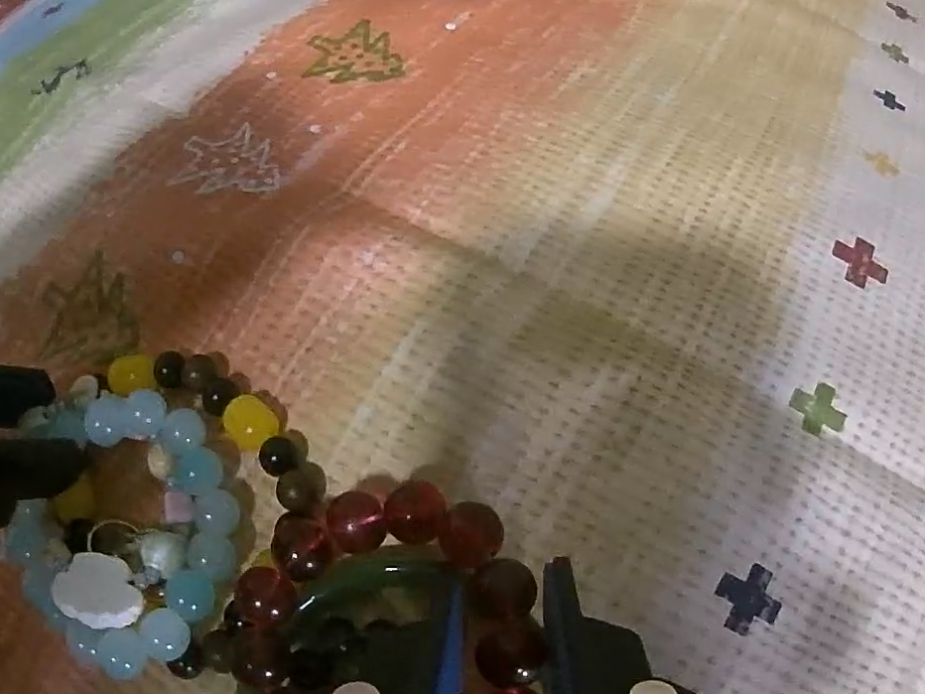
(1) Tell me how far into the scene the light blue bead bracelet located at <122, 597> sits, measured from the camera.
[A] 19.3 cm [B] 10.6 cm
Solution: B
